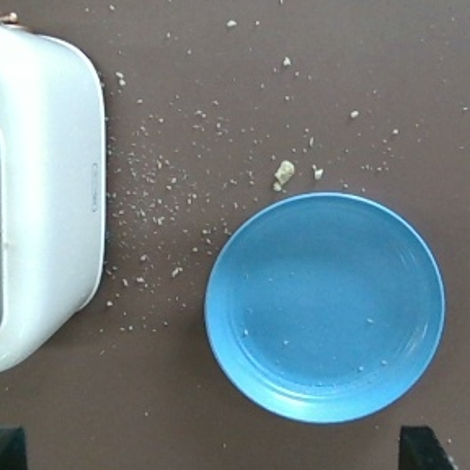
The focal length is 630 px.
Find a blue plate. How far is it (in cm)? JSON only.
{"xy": [323, 291], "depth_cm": 53.8}
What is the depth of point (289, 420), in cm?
56.1
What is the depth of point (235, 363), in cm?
53.5
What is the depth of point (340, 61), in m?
0.516
